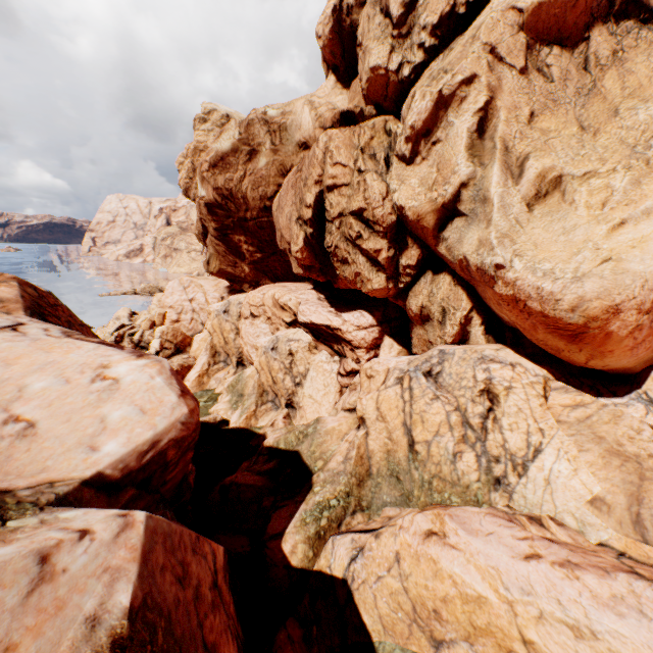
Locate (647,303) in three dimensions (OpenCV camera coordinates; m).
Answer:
(8.74, -0.63, 8.89)

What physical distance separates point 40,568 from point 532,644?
9.19 m

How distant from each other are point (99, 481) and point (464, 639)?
9.11 meters

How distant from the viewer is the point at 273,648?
29.2ft

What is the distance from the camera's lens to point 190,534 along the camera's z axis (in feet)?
21.7

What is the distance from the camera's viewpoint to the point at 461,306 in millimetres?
14688

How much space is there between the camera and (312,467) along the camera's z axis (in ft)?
50.0

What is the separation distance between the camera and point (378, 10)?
17.1 metres

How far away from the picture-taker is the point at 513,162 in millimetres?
11508

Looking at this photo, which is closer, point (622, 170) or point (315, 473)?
point (622, 170)

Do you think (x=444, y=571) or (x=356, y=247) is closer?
(x=444, y=571)

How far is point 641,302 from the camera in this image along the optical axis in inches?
348

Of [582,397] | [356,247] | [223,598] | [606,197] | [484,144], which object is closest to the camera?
[223,598]

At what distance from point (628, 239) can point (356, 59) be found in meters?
20.8

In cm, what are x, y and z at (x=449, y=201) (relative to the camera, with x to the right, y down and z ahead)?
(477, -485, 1266)

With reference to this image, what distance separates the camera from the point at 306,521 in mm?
11961

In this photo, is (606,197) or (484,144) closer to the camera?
(606,197)

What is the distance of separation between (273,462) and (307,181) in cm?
1478

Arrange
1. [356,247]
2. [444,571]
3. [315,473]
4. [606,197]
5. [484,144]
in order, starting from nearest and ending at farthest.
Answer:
[444,571], [606,197], [484,144], [315,473], [356,247]

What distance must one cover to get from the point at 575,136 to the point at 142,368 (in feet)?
56.2

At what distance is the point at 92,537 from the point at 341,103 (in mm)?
25958

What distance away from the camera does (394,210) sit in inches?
584

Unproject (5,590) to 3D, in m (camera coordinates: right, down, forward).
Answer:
(-3.84, 3.16, 3.91)
